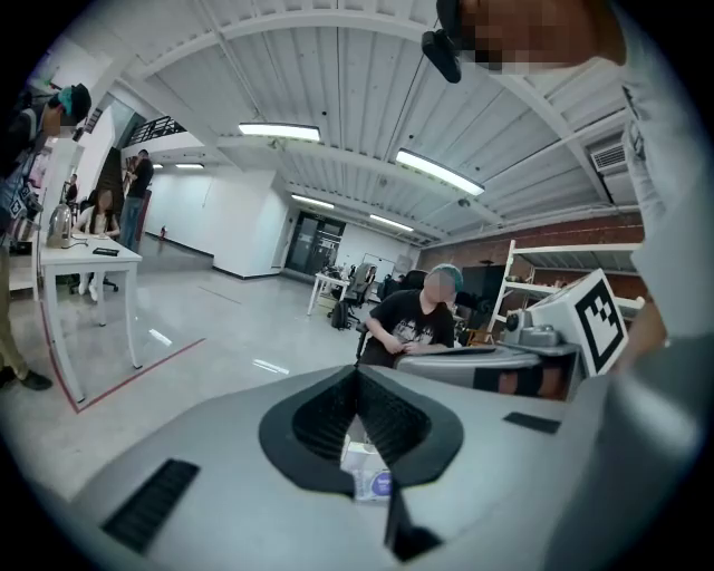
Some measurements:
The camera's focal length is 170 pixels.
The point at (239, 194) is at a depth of 3.43 m.
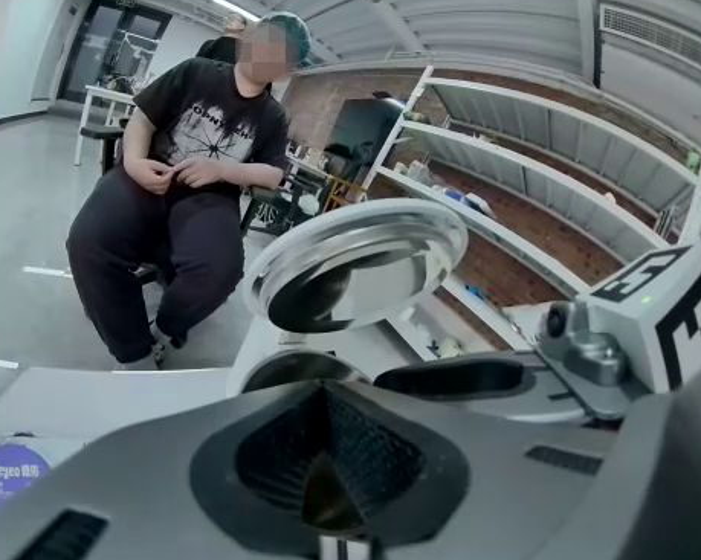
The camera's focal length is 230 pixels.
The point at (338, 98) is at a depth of 3.13 m.
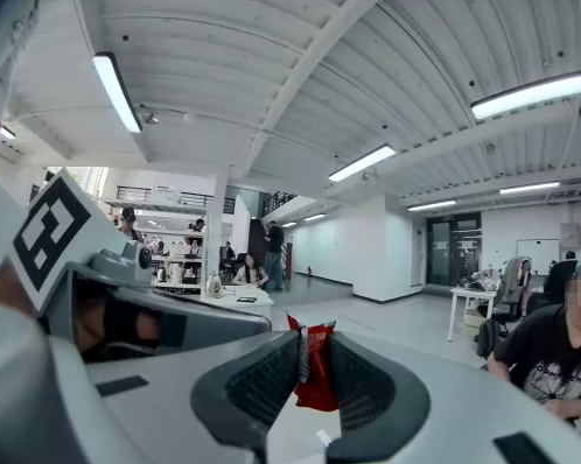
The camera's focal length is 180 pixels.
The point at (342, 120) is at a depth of 2.02 m.
